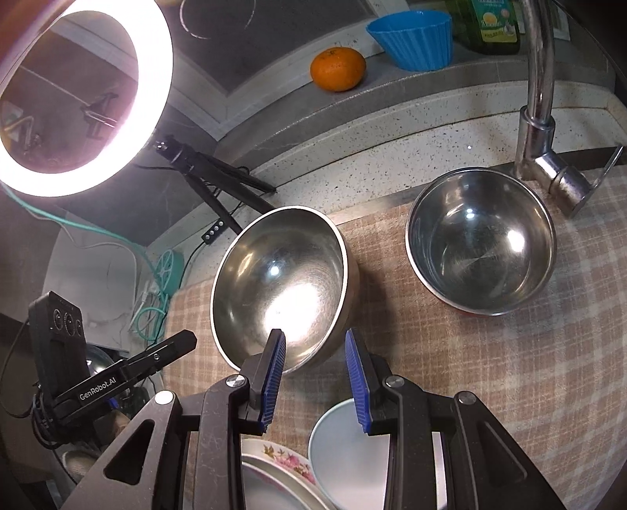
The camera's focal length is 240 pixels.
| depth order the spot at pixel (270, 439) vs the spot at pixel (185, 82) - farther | spot at pixel (185, 82) |
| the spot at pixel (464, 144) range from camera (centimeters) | 23.7 |
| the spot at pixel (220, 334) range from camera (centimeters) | 20.7 |
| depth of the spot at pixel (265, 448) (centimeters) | 19.1 |
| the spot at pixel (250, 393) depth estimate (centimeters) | 7.4 |
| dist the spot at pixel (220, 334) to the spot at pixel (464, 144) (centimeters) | 36.0 |
